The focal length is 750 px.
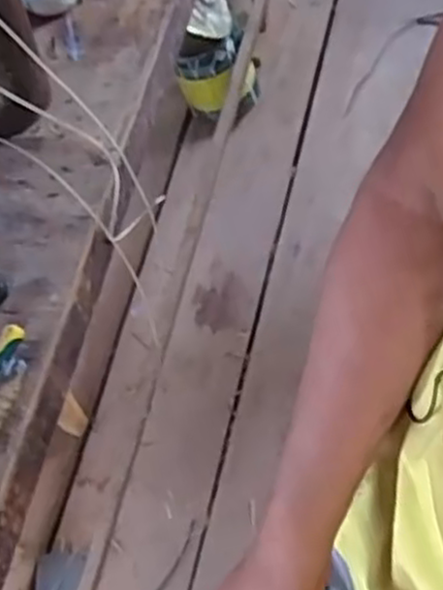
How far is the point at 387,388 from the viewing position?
0.448m

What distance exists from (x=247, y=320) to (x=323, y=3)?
0.753 meters

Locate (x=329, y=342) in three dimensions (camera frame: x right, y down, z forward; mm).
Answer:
(62, 28, 434)

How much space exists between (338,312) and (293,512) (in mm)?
123

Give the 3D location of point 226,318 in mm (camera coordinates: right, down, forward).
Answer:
(9, 45, 1450)

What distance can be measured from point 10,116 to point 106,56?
130 millimetres

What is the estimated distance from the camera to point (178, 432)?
131.9 cm

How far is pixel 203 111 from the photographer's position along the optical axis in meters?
1.526

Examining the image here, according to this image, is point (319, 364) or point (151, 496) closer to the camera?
point (319, 364)

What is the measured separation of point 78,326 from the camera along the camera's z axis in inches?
28.82

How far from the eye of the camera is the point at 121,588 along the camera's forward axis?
1197 mm

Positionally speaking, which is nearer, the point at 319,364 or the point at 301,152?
the point at 319,364

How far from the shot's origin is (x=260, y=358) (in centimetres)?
137.8

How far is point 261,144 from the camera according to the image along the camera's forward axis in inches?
59.96

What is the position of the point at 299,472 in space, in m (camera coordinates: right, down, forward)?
(0.046, 0.106, 0.445)

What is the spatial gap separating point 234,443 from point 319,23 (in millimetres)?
963

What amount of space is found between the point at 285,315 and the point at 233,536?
0.429 m

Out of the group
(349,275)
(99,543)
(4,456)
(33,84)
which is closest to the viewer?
(349,275)

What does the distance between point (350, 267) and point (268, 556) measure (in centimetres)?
17.7

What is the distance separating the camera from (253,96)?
4.973 feet

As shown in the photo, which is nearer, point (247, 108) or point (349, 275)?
point (349, 275)

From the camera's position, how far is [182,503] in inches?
49.75

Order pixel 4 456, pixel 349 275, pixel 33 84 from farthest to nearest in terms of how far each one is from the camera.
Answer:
pixel 33 84
pixel 4 456
pixel 349 275
